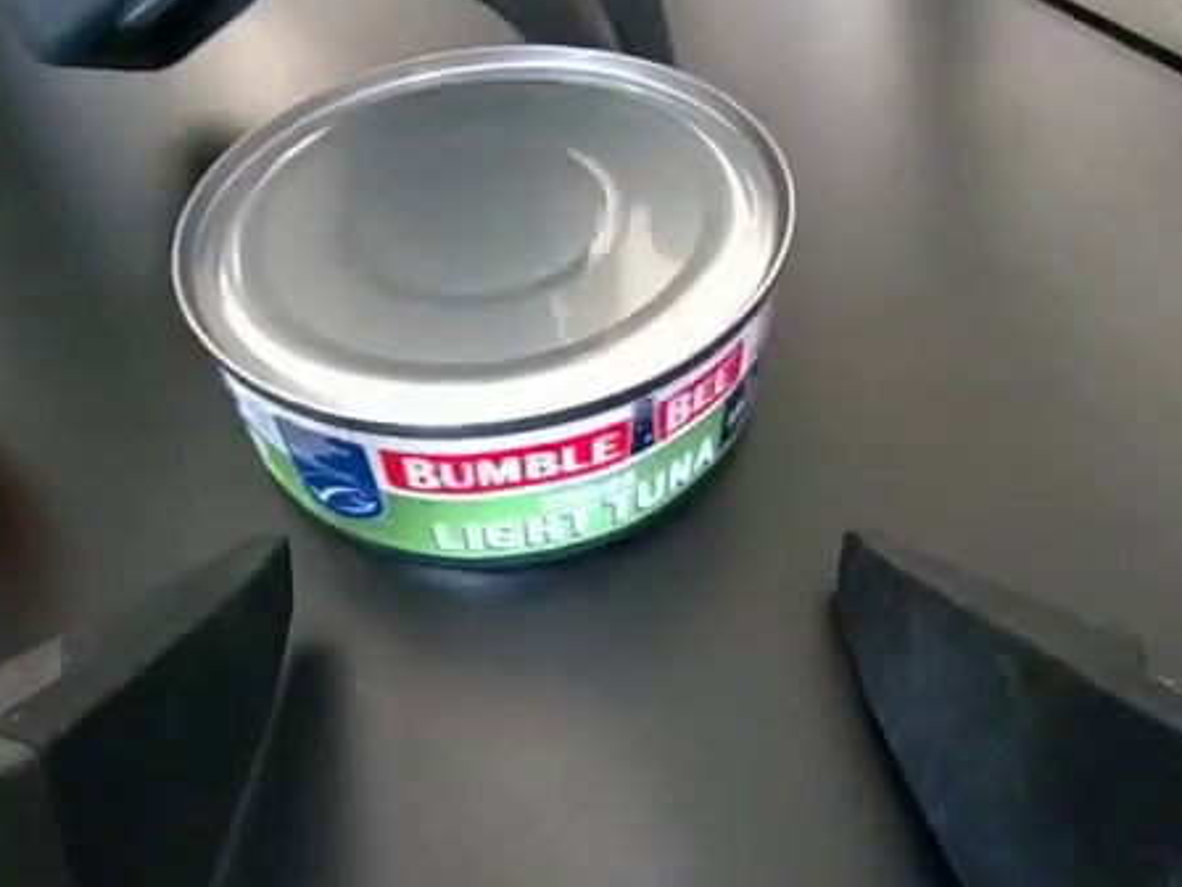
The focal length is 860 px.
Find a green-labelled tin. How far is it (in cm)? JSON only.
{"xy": [489, 307], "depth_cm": 10.4}
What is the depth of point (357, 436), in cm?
9.9
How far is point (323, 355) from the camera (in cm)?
10.2
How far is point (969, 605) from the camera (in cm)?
8.2
